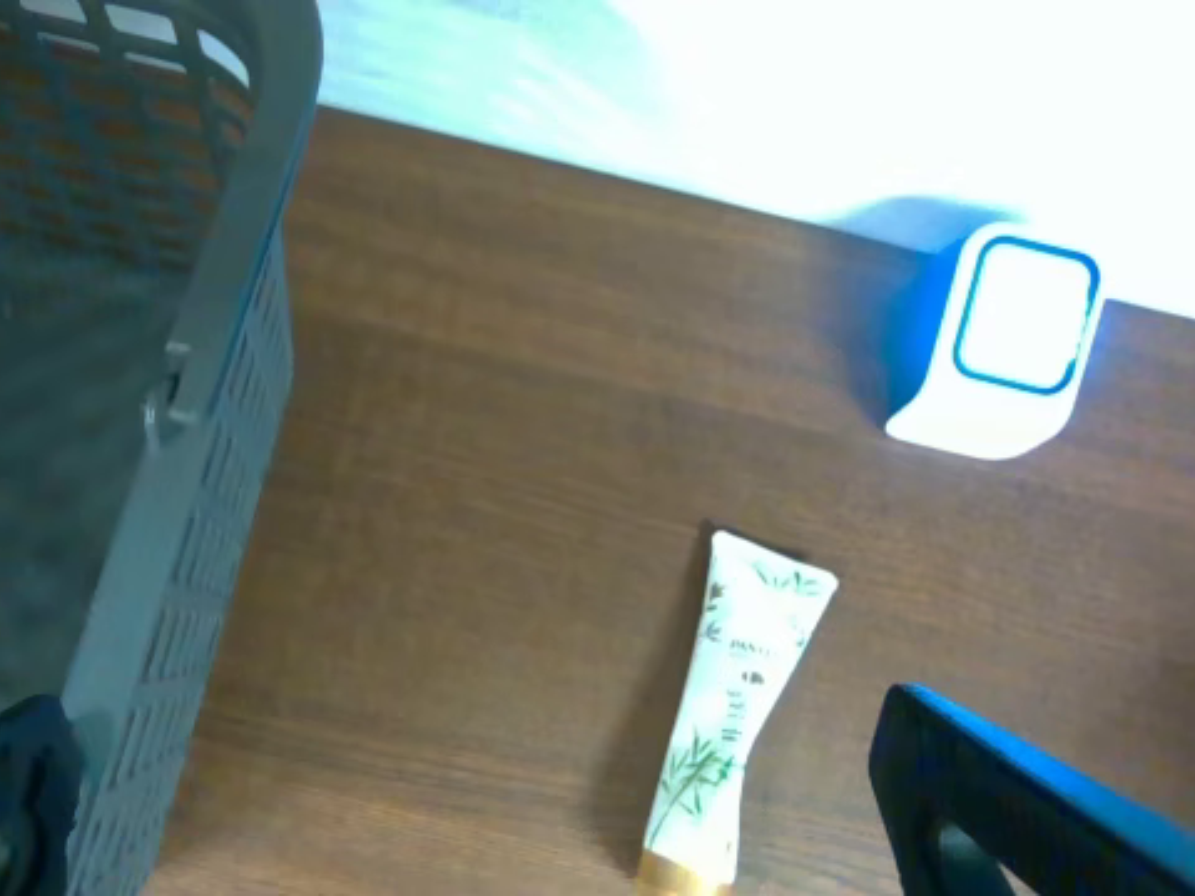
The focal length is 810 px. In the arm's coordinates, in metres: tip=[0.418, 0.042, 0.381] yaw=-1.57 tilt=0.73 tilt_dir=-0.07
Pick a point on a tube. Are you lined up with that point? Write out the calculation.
Tube: at (768, 593)
Where the gripper would land if lowered vertically: (431, 688)
Gap right in the image: about 0.200 m
Gap up in the image: about 0.058 m
Image right, in the arm's axes = (cos(yaw), sin(yaw)) = (cos(-1.57), sin(-1.57)) = (0.001, -1.000)
Image up, in the arm's axes = (-sin(yaw), cos(yaw)) = (1.000, 0.001)
Move = gap right * image right + gap up * image up = 0.200 * (0.001, -1.000) + 0.058 * (1.000, 0.001) = (0.058, -0.200) m
Goal = tip + move = (0.418, 0.042) + (0.058, -0.200) = (0.476, -0.158) m
Distance to move = sqrt(0.058^2 + (-0.200)^2) = 0.208 m
Lined up (within 0.02 m)? 0.208 >= 0.02, so no
